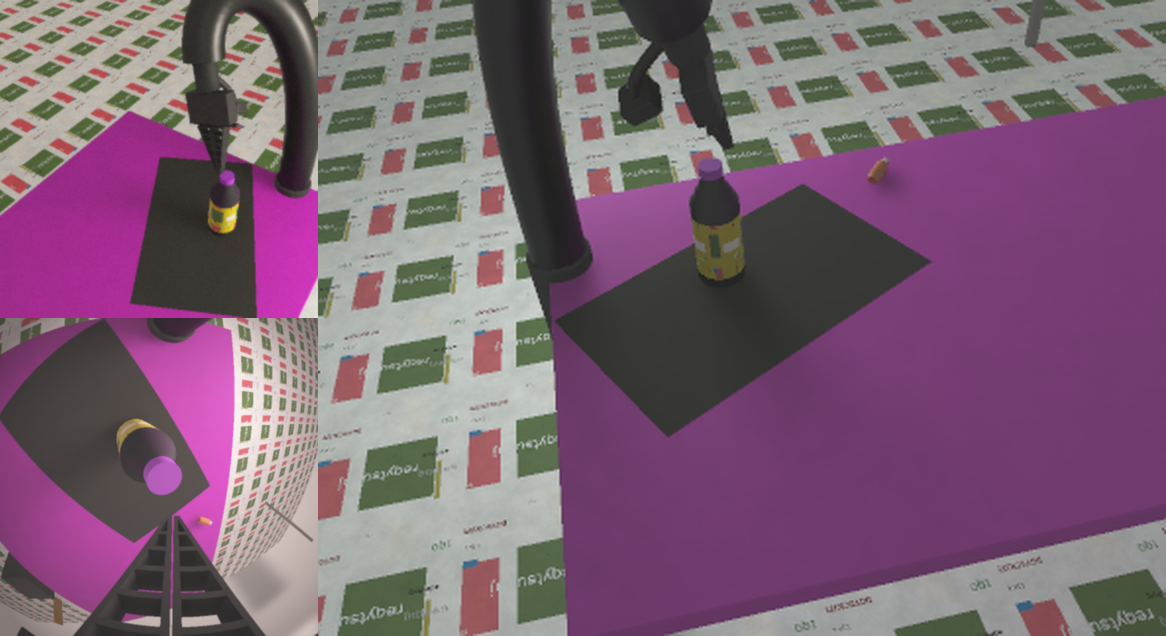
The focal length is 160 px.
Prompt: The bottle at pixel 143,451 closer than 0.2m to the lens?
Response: yep

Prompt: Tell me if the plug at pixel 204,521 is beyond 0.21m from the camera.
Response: yep

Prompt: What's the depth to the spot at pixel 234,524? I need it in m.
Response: 2.177m

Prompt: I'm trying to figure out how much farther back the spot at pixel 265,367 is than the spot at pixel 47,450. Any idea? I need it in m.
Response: 0.898m

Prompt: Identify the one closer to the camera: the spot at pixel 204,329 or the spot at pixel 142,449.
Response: the spot at pixel 142,449

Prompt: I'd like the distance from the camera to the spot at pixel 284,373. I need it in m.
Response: 1.218m

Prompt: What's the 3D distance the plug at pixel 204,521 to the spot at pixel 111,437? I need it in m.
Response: 0.323m

